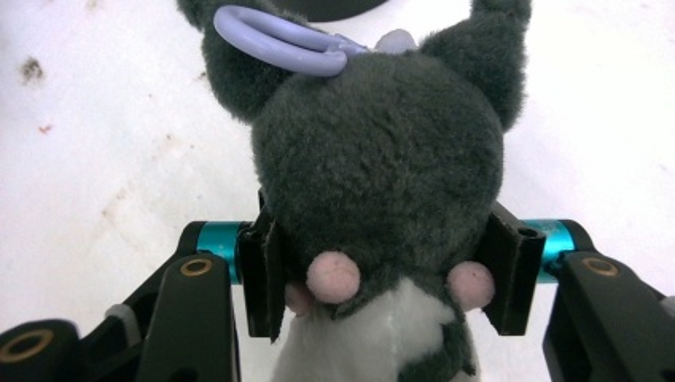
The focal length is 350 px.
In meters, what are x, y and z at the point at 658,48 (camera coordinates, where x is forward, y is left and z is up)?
(0.184, -0.171, 0.076)

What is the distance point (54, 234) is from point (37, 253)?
0.76 inches

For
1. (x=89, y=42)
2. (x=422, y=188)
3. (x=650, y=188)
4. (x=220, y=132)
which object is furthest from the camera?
(x=89, y=42)

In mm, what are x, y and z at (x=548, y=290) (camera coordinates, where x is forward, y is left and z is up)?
(182, -112, -53)

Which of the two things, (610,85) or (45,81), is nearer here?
(610,85)

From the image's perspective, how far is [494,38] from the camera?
0.07 metres

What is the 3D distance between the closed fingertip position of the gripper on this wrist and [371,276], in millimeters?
60

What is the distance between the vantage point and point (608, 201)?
0.18m

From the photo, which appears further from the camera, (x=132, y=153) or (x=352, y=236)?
(x=132, y=153)

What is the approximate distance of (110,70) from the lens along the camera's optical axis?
0.26 meters

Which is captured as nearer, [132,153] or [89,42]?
[132,153]

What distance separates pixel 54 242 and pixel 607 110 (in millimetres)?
362

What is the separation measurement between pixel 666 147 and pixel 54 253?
1.254ft

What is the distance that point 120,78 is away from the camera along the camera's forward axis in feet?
0.84

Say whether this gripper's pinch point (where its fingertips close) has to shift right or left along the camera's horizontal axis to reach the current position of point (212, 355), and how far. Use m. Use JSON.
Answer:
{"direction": "left", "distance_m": 0.025}

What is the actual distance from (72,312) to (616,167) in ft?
1.13

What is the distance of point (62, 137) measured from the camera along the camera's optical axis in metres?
0.26

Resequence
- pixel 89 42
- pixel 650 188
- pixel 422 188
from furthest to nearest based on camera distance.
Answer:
pixel 89 42, pixel 650 188, pixel 422 188

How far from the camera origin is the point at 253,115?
0.07 meters

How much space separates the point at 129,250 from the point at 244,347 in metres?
0.10

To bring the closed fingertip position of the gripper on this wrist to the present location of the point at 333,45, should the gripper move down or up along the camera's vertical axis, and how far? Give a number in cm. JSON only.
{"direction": "up", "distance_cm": 3.2}

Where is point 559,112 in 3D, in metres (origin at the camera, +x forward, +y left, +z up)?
(0.189, -0.122, 0.043)

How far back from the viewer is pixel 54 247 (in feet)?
0.81

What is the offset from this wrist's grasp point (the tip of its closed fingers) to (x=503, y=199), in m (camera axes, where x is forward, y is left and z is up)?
(0.075, -0.082, 0.002)

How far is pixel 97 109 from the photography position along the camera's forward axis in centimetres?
25.7

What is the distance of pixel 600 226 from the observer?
176mm
